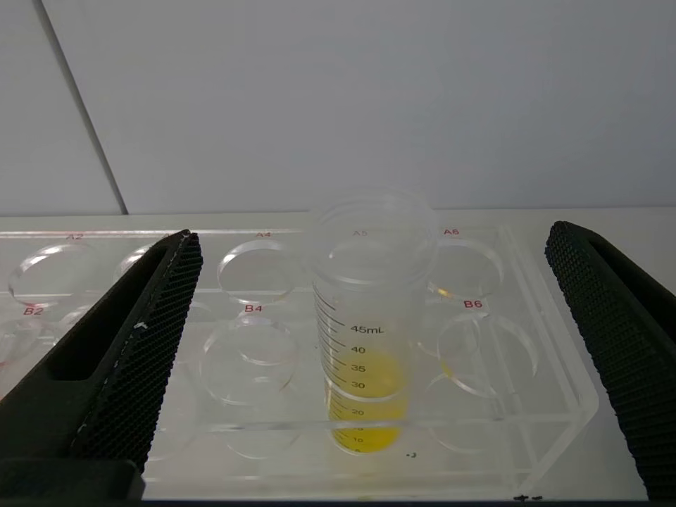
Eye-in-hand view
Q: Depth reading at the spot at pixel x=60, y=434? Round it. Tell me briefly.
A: Seen from the camera, the spot at pixel x=60, y=434 lies at a depth of 3 in.
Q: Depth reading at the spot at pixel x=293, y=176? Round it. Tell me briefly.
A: Seen from the camera, the spot at pixel x=293, y=176 lies at a depth of 11 in.
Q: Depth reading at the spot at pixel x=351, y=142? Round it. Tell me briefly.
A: Seen from the camera, the spot at pixel x=351, y=142 lies at a depth of 11 in.
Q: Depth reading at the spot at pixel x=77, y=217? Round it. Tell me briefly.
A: Seen from the camera, the spot at pixel x=77, y=217 lies at a depth of 12 in.
